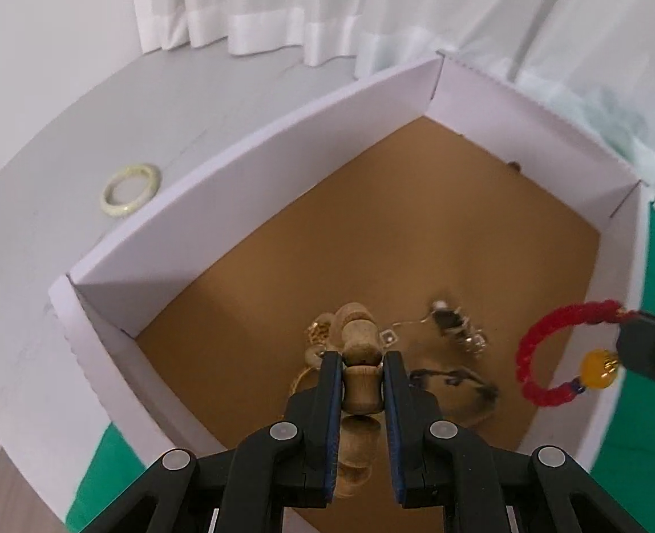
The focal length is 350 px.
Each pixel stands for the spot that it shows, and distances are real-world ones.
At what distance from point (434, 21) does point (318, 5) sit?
18.8 centimetres

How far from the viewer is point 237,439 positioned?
22.9 centimetres

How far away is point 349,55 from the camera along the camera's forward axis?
567 millimetres

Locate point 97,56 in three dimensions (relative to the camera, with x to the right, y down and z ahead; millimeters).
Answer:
(-484, -426, 513)

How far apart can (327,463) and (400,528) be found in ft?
0.635

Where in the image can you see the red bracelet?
(540, 345)

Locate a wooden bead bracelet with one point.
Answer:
[359, 340]

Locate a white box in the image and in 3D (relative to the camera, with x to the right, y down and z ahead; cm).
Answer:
(271, 145), at (-4.5, -9.5, 26.6)

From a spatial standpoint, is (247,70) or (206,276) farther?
(247,70)

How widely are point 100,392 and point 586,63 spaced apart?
642 millimetres

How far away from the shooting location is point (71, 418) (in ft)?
0.745

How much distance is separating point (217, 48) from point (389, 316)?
658 mm

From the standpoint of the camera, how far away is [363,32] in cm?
46.5

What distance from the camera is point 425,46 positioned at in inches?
18.19

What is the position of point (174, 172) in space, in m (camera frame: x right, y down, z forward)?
(-0.189, -0.114, 0.392)

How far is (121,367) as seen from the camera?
6.62 inches

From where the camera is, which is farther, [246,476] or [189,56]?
[189,56]

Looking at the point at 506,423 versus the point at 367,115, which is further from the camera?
the point at 367,115

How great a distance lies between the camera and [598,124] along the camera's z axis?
1.310 feet

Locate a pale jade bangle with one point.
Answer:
(130,188)

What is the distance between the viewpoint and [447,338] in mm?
276
